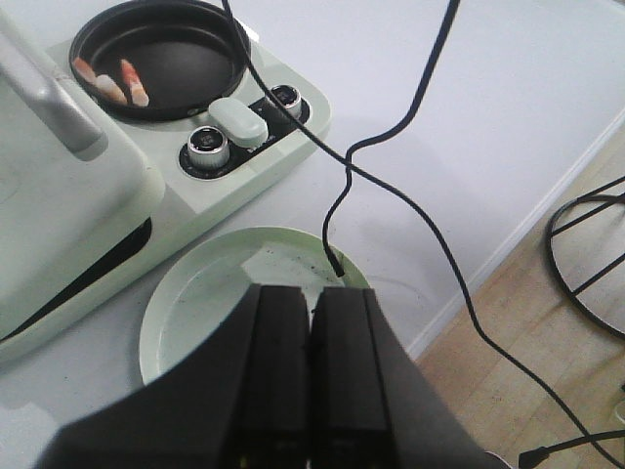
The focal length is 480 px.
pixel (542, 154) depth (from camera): 20.4 inches
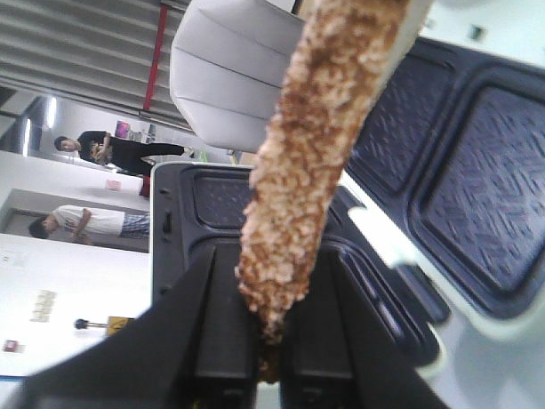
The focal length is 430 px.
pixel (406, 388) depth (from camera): 2.8 inches
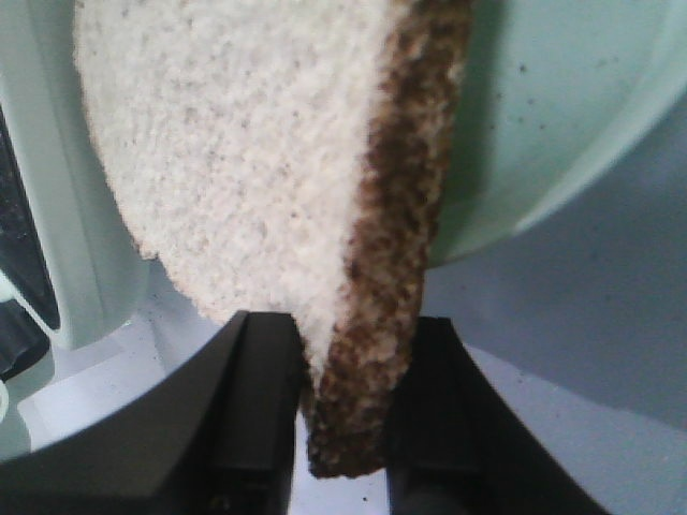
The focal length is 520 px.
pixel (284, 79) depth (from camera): 3.8 inches
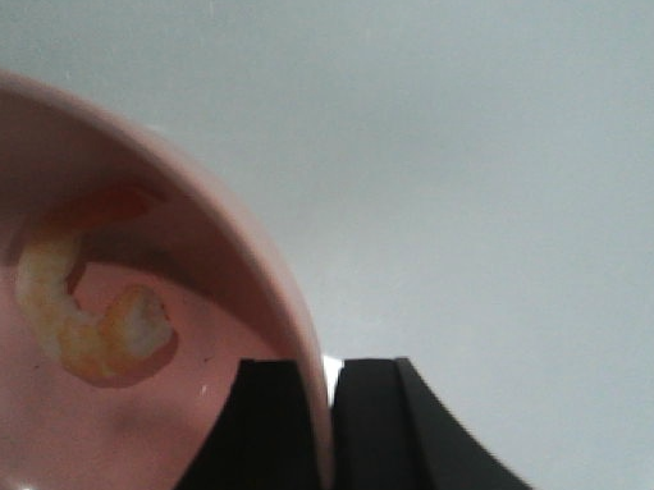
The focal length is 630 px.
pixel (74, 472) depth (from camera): 6.5 inches
